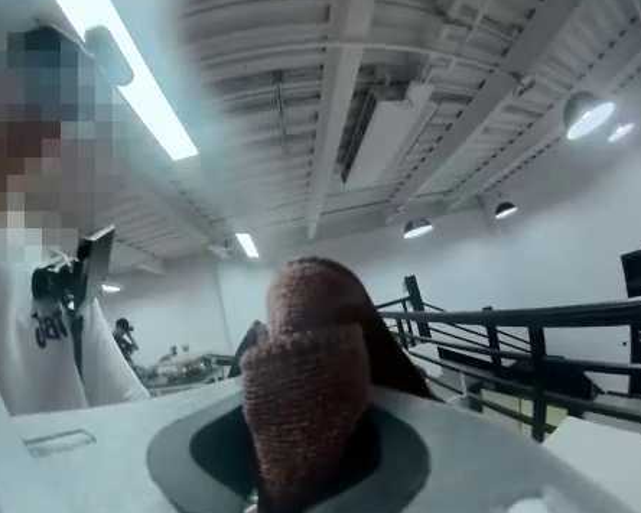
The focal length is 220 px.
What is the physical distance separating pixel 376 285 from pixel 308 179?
2.819 metres

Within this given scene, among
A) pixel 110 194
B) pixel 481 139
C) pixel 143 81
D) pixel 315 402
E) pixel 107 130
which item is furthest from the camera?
pixel 481 139

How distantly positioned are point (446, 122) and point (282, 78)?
7.172 feet

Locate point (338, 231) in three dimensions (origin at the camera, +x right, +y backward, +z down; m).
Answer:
(0.411, -4.949, -0.554)

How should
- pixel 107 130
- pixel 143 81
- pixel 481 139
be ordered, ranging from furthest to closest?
pixel 481 139 > pixel 107 130 > pixel 143 81

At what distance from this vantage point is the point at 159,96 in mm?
773

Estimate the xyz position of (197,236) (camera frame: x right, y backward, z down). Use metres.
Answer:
(-1.856, -2.995, -0.320)

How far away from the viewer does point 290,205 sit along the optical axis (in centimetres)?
377.4

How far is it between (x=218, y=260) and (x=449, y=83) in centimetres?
495.9

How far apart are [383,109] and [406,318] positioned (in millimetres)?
1834

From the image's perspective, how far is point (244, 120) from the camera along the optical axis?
177.2 cm

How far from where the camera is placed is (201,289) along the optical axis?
14.502 ft

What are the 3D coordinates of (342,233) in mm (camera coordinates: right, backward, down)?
(509, -4954, -522)

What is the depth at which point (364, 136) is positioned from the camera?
6.587 ft

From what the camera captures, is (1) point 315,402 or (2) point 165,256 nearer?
(1) point 315,402

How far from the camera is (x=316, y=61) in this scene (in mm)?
1396

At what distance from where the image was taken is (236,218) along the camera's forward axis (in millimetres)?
3650

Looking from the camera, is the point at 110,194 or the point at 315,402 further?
the point at 110,194

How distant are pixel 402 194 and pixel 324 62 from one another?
3.169 metres

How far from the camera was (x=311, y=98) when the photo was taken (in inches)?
69.19

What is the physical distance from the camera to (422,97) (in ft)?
5.178

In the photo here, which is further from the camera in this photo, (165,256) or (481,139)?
(165,256)

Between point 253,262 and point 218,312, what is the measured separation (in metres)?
1.363
